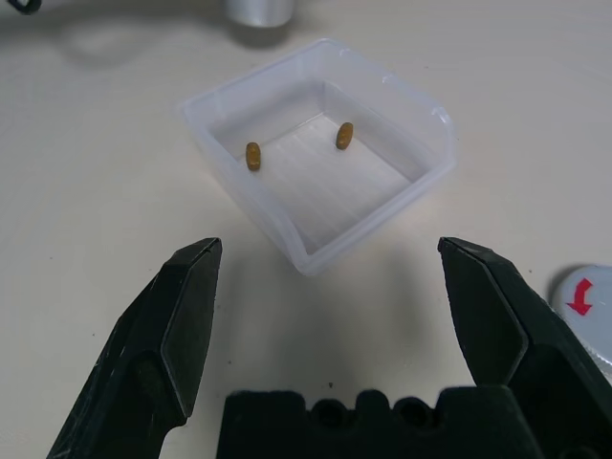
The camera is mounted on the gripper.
The camera sees the surface at (487, 346) at a depth of 9.0cm.
The surface at (211, 271) lies at roughly 10.7cm from the camera.
The straight-line distance between the surface at (211, 271) and the surface at (547, 434) is 8.6cm.
The scene depth at the surface at (282, 407) is 6.0cm.
In this photo, of the surface at (143, 366) and the surface at (491, 327), the more distant one is the surface at (491, 327).
The segment joining the surface at (491, 327) and the surface at (168, 356) has a length of 7.3cm.
The camera sees the surface at (168, 356) at a depth of 7.0cm.
